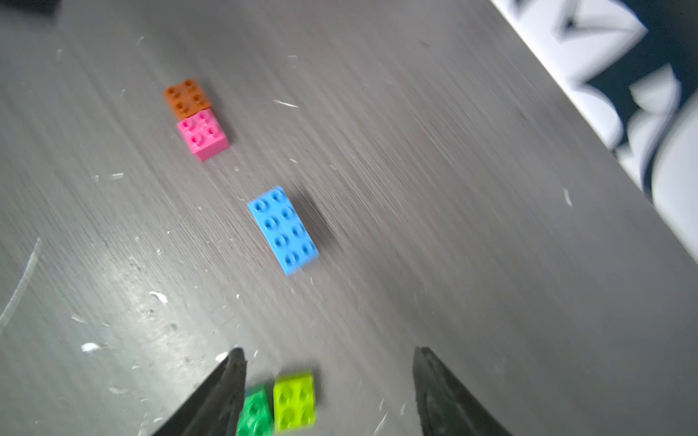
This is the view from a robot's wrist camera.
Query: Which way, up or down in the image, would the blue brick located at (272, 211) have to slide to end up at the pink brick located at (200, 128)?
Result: Up
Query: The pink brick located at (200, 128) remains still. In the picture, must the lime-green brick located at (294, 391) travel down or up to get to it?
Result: Up
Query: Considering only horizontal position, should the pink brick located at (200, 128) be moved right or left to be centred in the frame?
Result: Right
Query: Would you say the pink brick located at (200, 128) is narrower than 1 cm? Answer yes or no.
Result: No
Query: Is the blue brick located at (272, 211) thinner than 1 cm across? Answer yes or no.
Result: No
